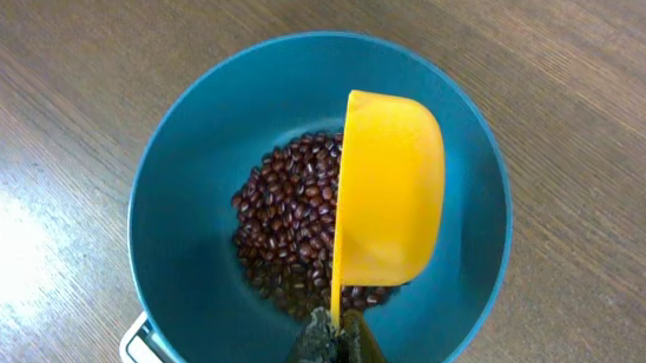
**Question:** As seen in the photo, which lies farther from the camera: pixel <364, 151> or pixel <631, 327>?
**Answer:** Pixel <631, 327>.

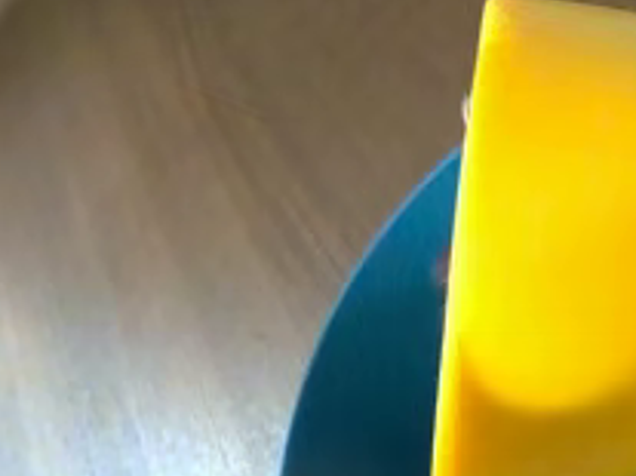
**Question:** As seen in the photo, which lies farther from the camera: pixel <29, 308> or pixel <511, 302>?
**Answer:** Pixel <29, 308>.

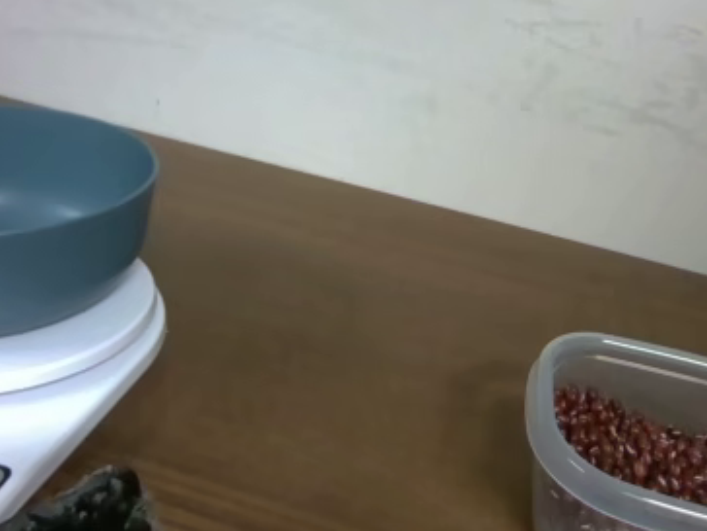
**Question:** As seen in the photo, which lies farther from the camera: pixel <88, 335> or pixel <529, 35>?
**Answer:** Pixel <529, 35>.

